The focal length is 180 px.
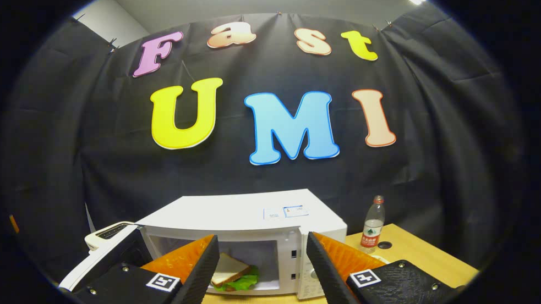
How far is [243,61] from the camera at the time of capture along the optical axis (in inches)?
26.10

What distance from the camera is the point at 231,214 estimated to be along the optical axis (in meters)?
0.35

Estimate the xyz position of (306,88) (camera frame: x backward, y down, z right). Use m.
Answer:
(-0.666, -0.292, 0.149)

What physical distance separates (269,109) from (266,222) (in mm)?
485

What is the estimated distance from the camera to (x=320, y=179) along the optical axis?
0.63 metres

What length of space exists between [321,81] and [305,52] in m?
0.19

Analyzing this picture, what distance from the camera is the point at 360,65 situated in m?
0.70

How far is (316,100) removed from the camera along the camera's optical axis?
2.180 feet

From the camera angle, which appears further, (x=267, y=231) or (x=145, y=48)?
(x=145, y=48)

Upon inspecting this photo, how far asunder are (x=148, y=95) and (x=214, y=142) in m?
0.42

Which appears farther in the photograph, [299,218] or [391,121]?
[391,121]

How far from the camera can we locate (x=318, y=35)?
71.0 cm

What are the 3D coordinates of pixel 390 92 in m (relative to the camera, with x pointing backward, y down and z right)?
(-0.681, -0.345, 0.594)

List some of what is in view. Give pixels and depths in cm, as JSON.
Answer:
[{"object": "microwave", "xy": [247, 220], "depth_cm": 30.2}]

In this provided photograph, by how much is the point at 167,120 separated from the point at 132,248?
1.845 ft

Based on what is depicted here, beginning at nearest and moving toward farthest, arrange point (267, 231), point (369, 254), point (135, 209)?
point (267, 231) → point (369, 254) → point (135, 209)

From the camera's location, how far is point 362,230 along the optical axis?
59.7cm

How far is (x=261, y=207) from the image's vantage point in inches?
15.74
